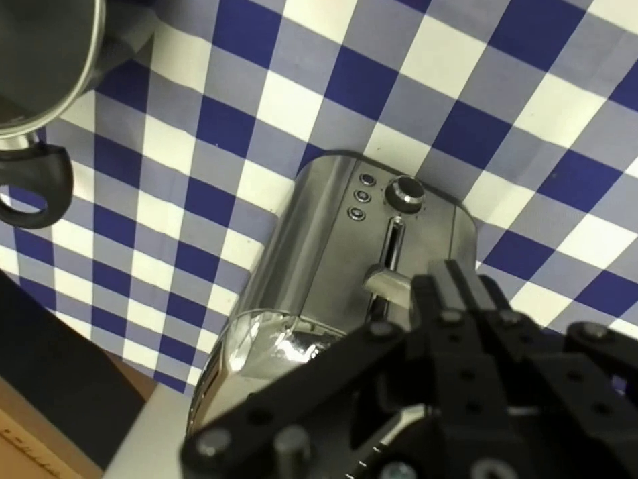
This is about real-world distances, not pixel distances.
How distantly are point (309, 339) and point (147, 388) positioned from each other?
88.3 centimetres

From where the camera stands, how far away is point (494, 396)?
89 millimetres

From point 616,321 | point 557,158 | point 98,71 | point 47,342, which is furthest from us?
point 47,342

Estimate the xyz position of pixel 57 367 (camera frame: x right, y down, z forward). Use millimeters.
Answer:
(-445, 221, 885)

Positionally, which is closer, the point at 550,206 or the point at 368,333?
the point at 368,333

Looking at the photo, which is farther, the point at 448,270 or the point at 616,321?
the point at 616,321

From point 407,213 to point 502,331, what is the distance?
0.742 ft

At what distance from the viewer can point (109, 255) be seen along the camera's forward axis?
535 millimetres

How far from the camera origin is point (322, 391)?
9.8 centimetres

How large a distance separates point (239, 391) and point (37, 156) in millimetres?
199

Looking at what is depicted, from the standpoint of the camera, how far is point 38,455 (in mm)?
883

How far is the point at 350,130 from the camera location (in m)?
0.37

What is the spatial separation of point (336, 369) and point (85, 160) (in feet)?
1.40

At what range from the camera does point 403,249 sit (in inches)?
12.55

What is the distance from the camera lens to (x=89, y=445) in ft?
3.04

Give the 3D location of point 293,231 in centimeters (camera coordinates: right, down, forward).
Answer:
(-1.6, -0.5, 31.5)

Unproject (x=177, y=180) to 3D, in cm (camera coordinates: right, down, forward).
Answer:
(-12.4, -5.2, 44.7)

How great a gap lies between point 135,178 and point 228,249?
10.5 cm

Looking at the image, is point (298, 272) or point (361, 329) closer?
point (361, 329)

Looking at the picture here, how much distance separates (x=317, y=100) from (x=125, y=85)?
0.512 feet

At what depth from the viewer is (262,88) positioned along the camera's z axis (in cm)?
37.0

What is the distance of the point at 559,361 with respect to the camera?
0.323ft

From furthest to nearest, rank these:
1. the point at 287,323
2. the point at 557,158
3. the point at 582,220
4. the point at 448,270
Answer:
the point at 582,220 > the point at 557,158 > the point at 287,323 > the point at 448,270
